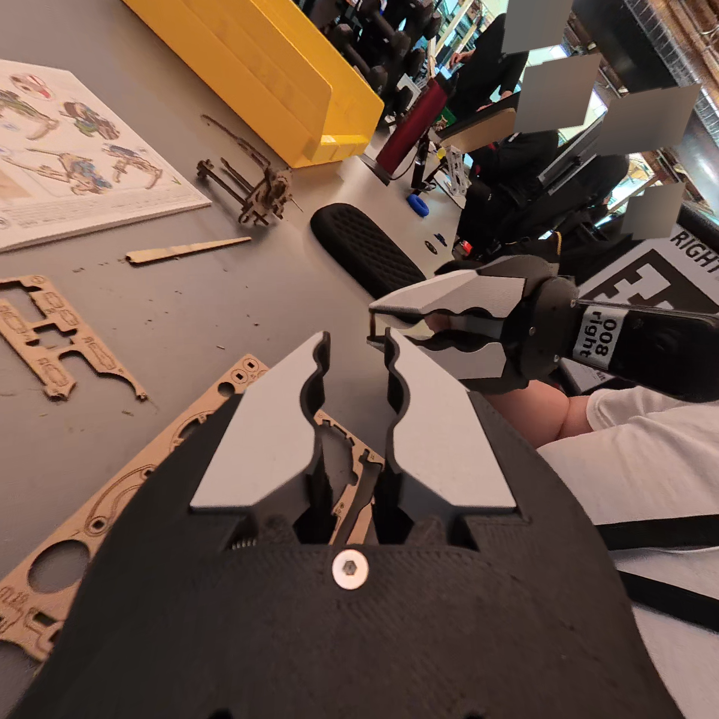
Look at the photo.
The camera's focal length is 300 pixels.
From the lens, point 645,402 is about 30.8 centimeters away.
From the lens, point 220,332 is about 20.5 centimeters away.
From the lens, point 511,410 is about 35.4 centimeters away.
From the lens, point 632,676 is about 4.2 centimeters away.
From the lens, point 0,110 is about 18.9 centimeters away.
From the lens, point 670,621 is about 18.2 centimeters away.
